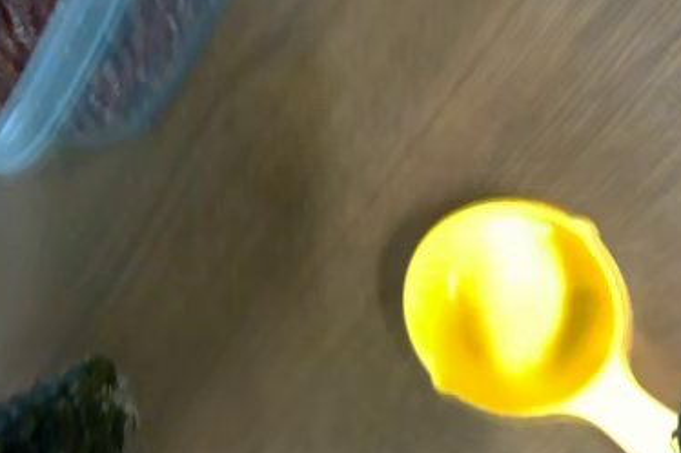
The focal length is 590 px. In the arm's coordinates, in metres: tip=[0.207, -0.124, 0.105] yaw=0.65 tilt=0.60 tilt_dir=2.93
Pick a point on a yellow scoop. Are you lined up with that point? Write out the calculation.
Yellow scoop: pixel (514, 288)
Where the gripper would land if it went straight down: (547, 285)
Offset right in the picture ≈ -0.011 m
Offset up in the picture ≈ -0.002 m
Picture right, in the arm's axes = (cos(yaw), sin(yaw)) = (cos(0.65), sin(0.65)) = (0.796, 0.605)
Picture up, in the arm's axes = (-sin(yaw), cos(yaw)) = (-0.605, 0.796)
Move = offset right * picture right + offset up * picture up = -0.011 * (0.796, 0.605) + (-0.002) * (-0.605, 0.796) = (-0.008, -0.008) m
Goal = tip + move = (0.207, -0.124) + (-0.008, -0.008) = (0.199, -0.132) m
Distance to move = sqrt((-0.008)^2 + (-0.008)^2) = 0.011 m
Lined up (within 0.02 m)? 0.011 < 0.02, so yes
